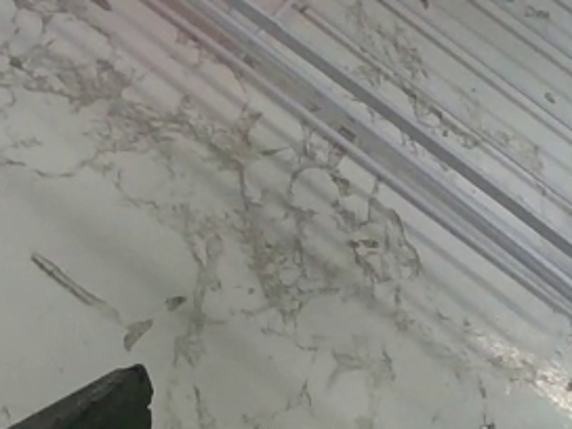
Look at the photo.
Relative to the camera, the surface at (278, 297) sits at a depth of 37 centimetres.
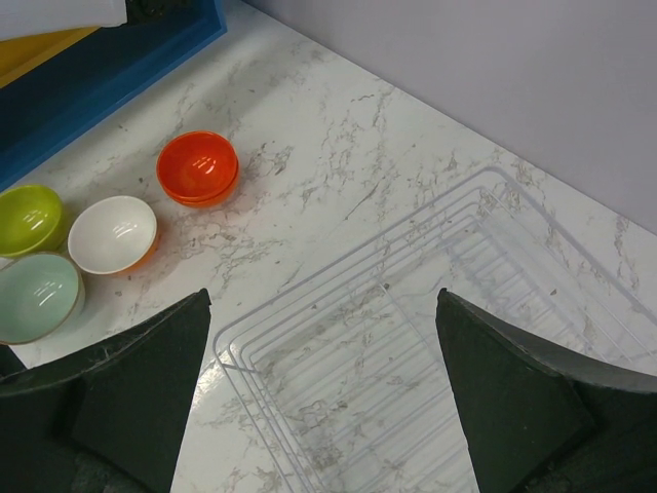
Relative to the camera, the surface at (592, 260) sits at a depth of 56 centimetres.
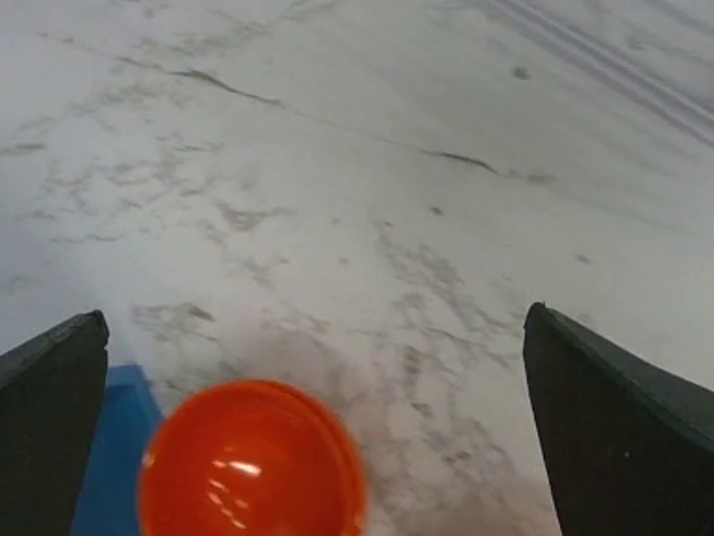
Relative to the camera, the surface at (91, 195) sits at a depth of 48 centimetres.
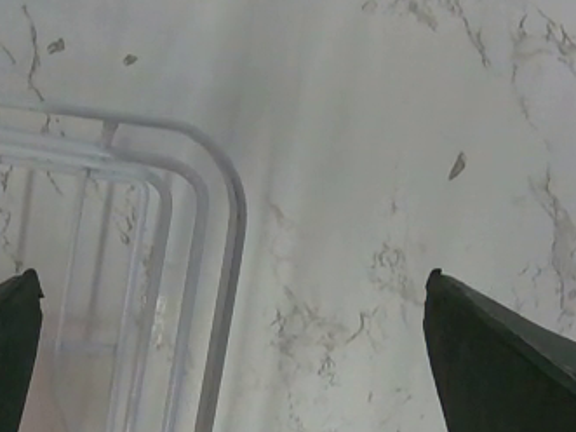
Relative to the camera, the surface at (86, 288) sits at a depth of 26 centimetres.
